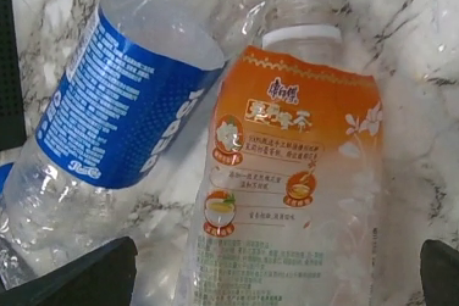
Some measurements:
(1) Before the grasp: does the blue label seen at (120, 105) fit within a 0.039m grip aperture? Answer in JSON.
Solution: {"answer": false}
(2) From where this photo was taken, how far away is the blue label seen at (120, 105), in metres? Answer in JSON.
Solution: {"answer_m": 0.199}
